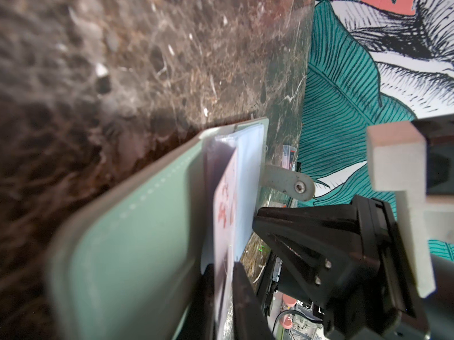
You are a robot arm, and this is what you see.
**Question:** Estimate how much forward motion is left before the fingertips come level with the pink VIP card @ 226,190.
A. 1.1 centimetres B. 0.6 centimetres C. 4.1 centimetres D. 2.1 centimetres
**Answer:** D. 2.1 centimetres

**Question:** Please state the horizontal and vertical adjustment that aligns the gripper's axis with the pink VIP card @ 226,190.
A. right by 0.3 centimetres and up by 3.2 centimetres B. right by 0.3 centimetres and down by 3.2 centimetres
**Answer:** A. right by 0.3 centimetres and up by 3.2 centimetres

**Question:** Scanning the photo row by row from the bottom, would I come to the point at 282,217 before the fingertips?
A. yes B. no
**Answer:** B. no

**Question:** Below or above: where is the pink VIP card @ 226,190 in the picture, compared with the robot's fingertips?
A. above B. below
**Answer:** A. above

